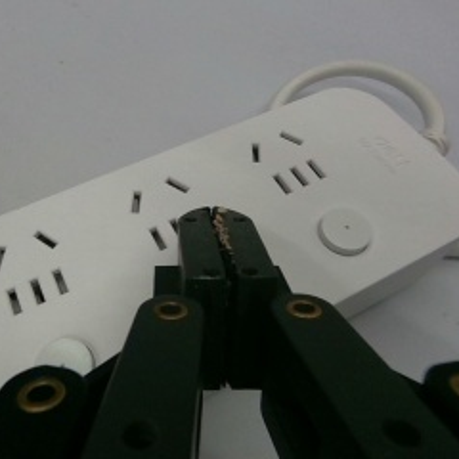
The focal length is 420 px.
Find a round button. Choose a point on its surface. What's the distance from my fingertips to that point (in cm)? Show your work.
Where the fingertips would meet: pixel (210, 253), depth: about 11.2 cm
Round button: pixel (345, 230), depth: about 11.6 cm
Forward = object depth - fingertip depth = 11.6 - 11.2 = 0.4 cm
Right of the fingertips: about 3.8 cm
Down from the fingertips: about -0.6 cm
Total distance = sqrt(forward^2 + right^2 + down^2) = sqrt(0.4^2 + 3.8^2 + (-0.6)^2) = 3.9 cm
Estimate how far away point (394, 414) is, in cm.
5.0
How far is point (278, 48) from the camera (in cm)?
22.9
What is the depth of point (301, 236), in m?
0.12
